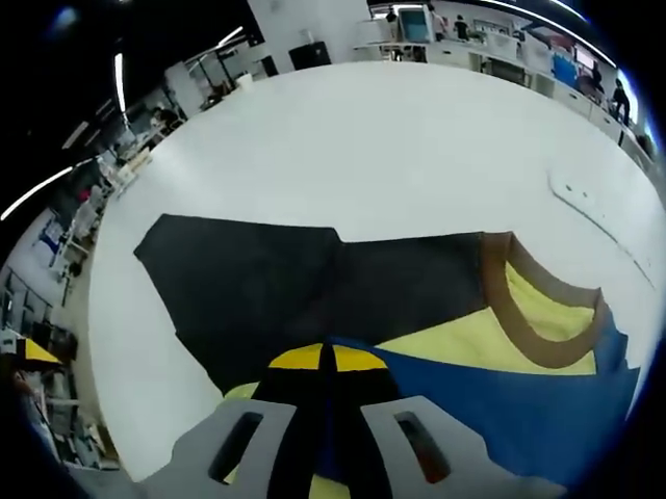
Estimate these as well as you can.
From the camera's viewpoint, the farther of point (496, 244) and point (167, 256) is point (167, 256).
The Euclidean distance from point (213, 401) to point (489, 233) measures 9 inches.
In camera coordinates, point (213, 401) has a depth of 5 inches.
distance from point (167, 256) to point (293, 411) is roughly 10 inches
